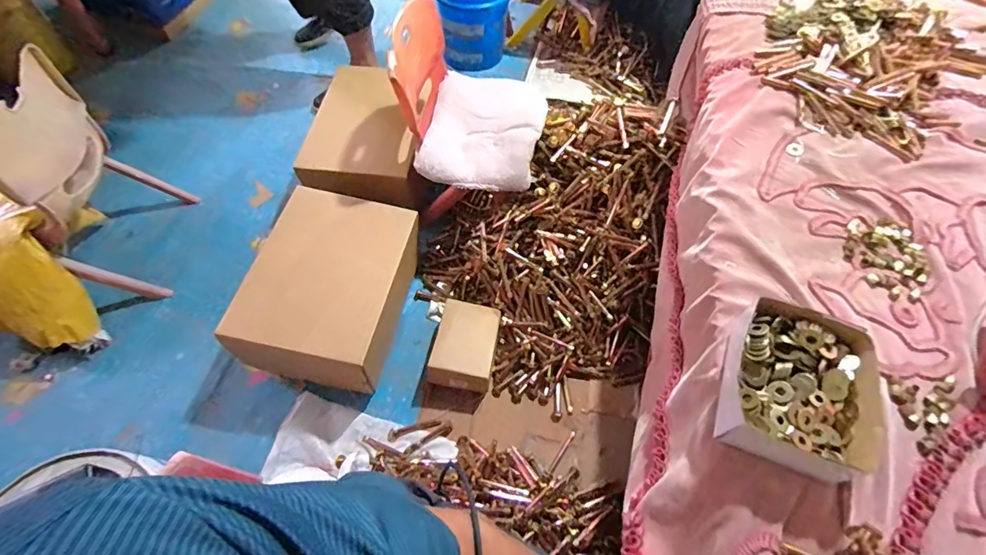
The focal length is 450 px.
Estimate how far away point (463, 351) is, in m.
0.985
